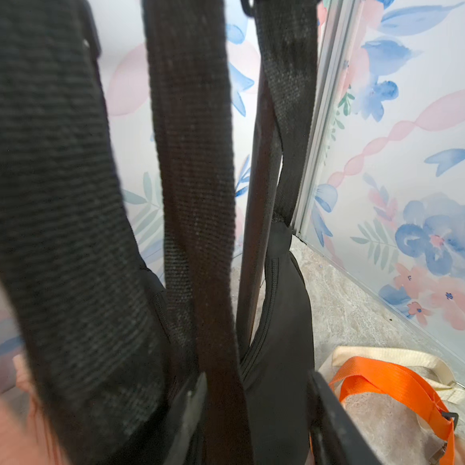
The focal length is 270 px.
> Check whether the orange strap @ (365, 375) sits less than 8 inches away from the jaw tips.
No
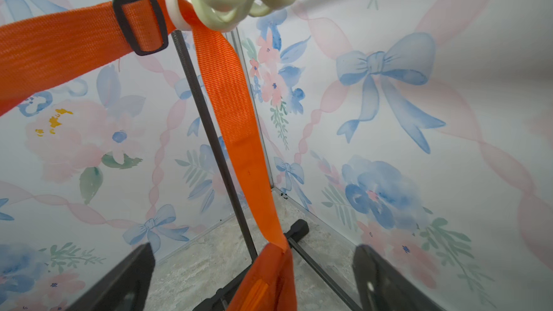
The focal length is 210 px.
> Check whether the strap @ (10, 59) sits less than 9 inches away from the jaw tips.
Yes
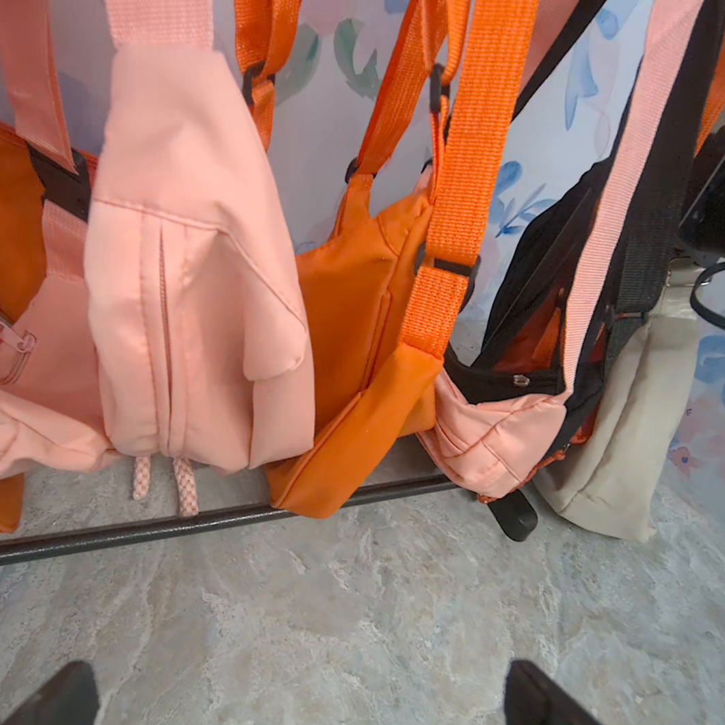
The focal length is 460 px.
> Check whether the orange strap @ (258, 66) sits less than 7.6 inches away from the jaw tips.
No
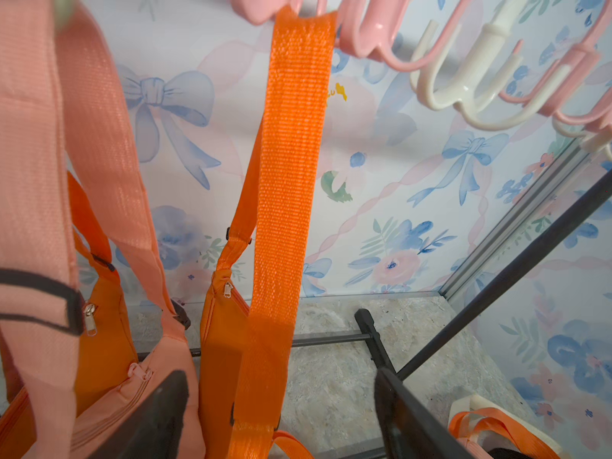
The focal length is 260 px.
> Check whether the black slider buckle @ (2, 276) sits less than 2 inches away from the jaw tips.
No
